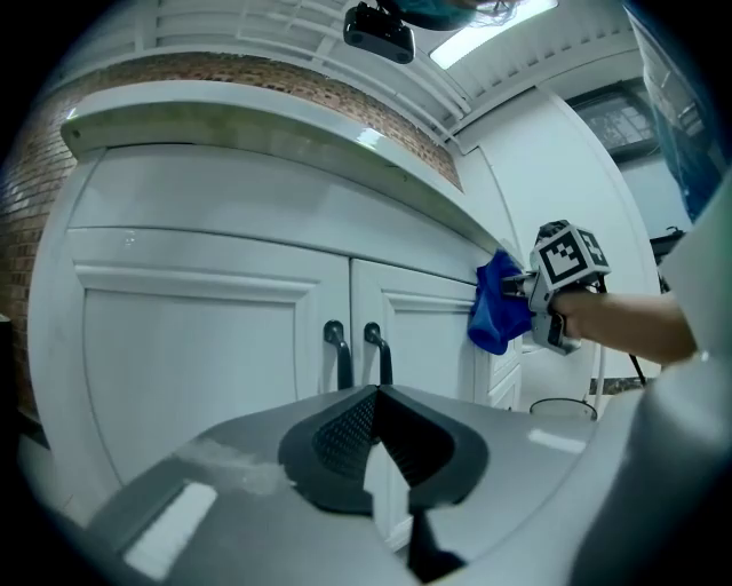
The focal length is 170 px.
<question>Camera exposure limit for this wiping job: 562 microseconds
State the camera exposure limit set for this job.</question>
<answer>562 microseconds</answer>
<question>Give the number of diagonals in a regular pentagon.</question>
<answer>Five</answer>
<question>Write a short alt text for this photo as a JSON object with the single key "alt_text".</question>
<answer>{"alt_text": "Fisheye view of a white cabinet with dark handles, as a hand-held gripper holds a blue cloth against its right side"}</answer>
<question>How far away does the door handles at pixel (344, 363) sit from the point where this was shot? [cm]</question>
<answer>13.8 centimetres</answer>
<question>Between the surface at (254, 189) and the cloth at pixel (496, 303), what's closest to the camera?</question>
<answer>the surface at (254, 189)</answer>
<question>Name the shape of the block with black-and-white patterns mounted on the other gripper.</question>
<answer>A cube</answer>
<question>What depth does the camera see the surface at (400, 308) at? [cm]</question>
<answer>18.4 centimetres</answer>
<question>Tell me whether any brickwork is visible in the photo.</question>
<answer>Yes, it is.</answer>
